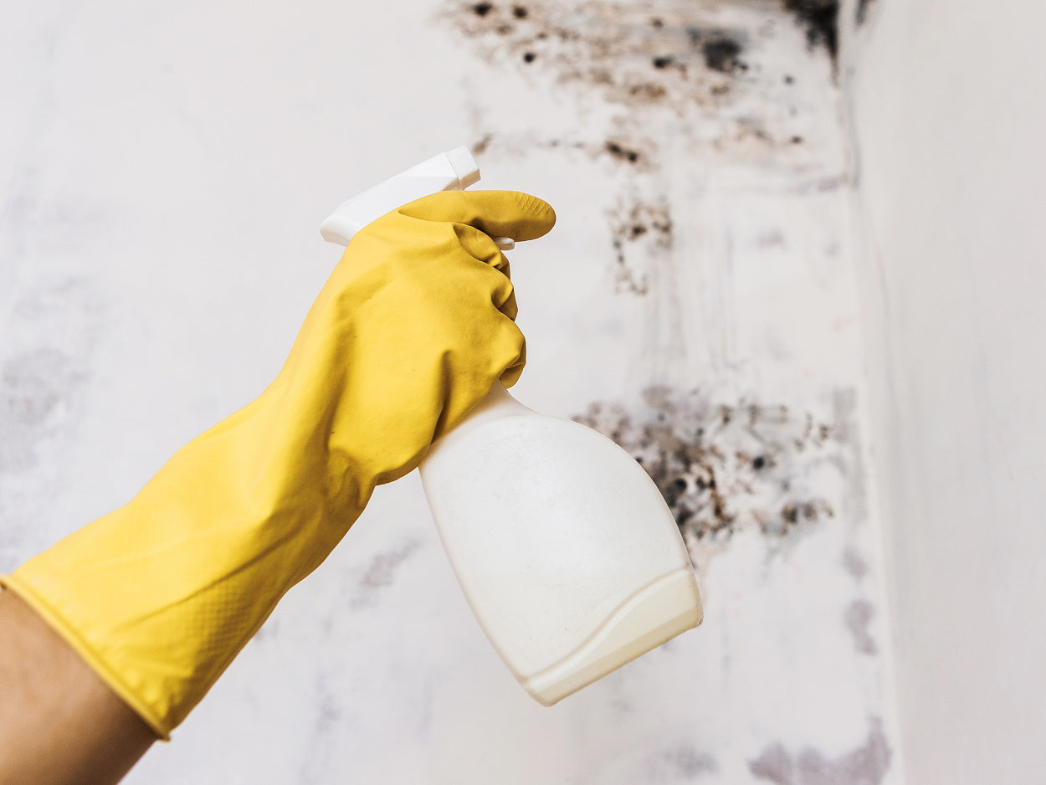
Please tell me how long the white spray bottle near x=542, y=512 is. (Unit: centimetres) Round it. 25 cm
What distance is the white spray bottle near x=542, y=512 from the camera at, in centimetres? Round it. 46 cm
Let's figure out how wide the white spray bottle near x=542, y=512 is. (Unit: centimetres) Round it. 10 cm
